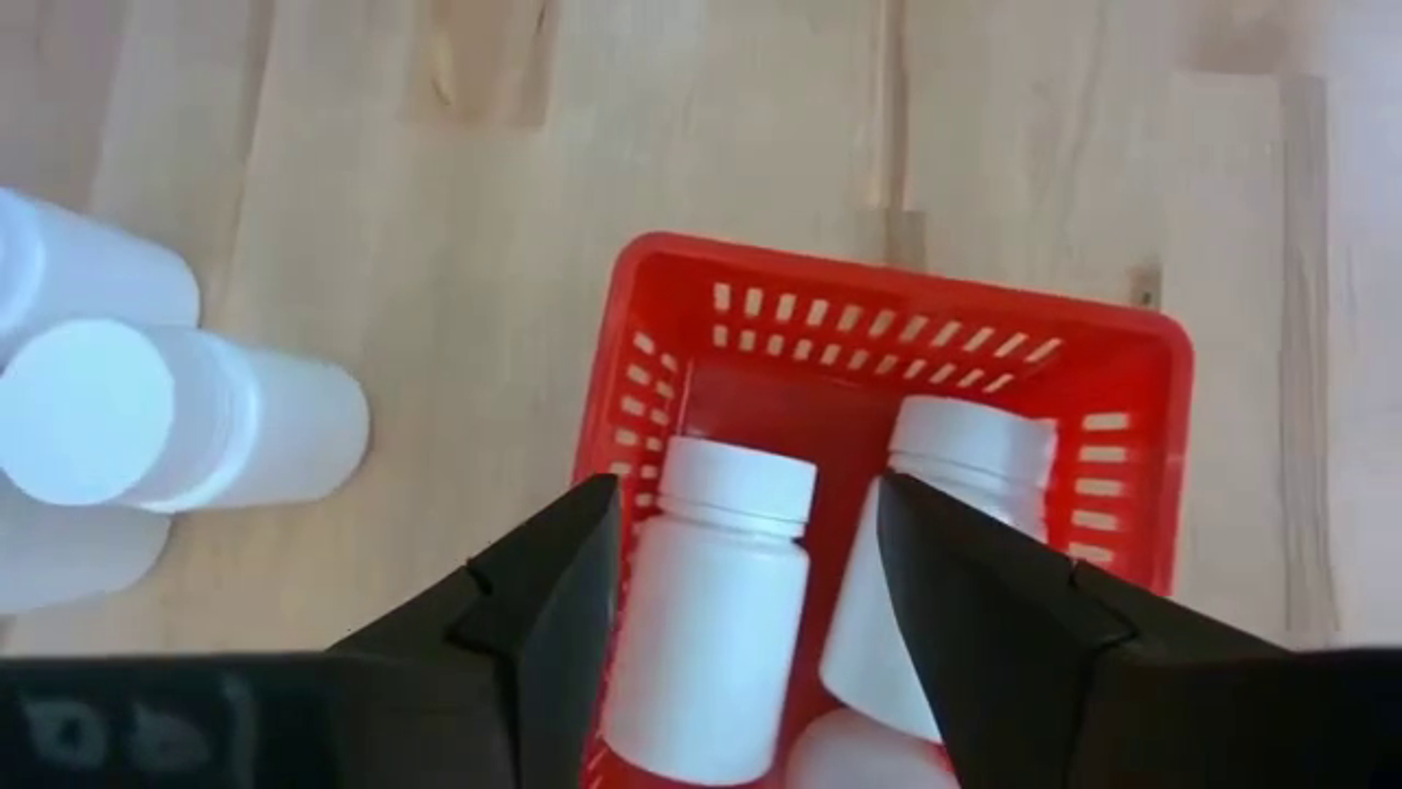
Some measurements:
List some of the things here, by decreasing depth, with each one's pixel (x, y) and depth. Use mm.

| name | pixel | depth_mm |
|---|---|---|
| white plastic bottle | [58, 264] | 161 |
| white plastic bottle | [995, 461] | 153 |
| white plastic bottle | [704, 658] | 149 |
| white plastic bottle | [158, 419] | 131 |

